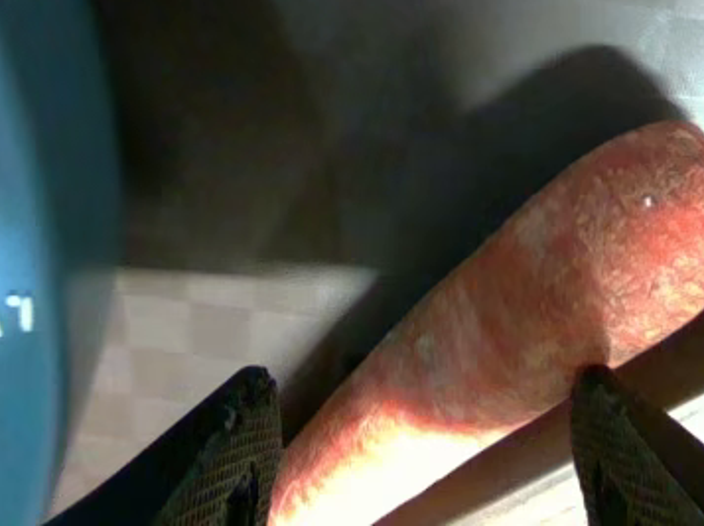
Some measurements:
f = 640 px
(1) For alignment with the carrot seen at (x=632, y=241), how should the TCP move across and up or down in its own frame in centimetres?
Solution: right 3.0 centimeters and up 2.6 centimeters
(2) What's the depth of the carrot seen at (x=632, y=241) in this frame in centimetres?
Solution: 8.6 centimeters
